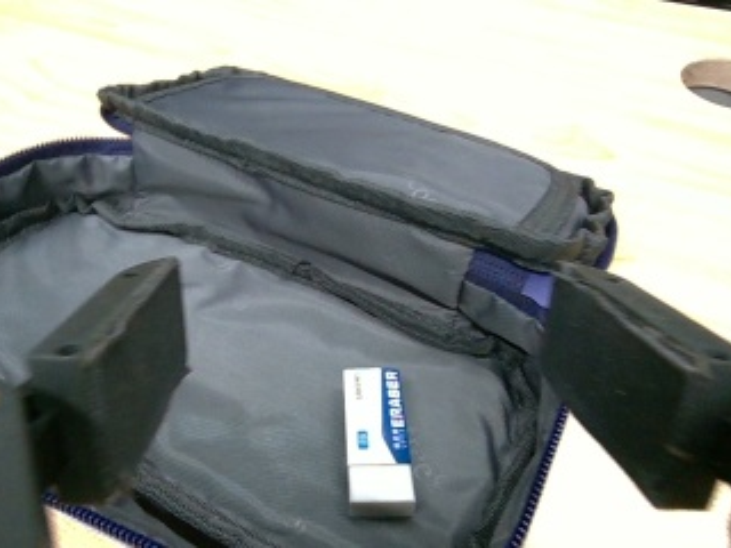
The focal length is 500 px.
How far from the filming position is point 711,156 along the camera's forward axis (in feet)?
0.812

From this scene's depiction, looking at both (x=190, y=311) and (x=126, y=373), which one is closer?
(x=126, y=373)

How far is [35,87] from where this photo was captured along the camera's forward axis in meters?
0.288

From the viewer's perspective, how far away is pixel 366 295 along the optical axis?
18.5 cm

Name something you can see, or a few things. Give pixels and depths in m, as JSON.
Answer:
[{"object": "eraser", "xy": [378, 448], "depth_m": 0.150}, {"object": "open pencil case", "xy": [218, 343], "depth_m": 0.178}]

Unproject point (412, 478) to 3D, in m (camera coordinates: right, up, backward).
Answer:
(0.014, -0.063, -0.155)

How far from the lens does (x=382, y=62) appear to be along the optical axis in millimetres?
299

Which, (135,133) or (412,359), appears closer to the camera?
(412,359)

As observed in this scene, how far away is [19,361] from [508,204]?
173 mm

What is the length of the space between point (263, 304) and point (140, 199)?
0.080 meters

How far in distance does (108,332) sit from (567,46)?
322 mm

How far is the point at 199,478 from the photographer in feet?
0.503

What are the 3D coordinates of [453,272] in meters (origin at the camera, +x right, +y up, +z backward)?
(0.028, 0.000, -0.163)

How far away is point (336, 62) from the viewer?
30.0 cm

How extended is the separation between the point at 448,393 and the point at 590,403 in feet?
0.288

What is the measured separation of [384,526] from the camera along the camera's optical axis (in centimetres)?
14.6

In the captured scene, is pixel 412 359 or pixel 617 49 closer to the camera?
pixel 412 359

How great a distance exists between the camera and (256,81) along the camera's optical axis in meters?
0.244
